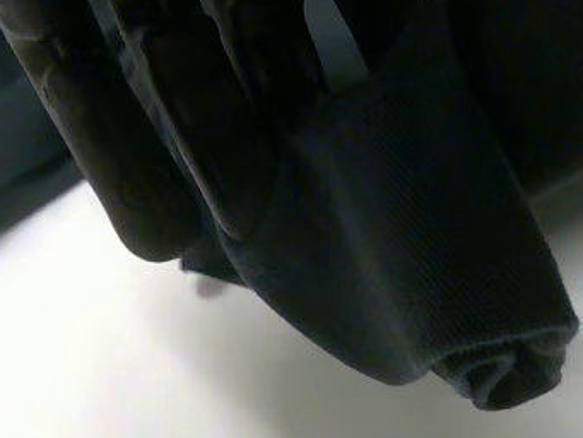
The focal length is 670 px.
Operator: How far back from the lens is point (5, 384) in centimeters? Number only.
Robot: 26.6
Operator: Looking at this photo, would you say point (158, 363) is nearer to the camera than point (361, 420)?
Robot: No.
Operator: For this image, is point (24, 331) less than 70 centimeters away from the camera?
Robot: Yes.
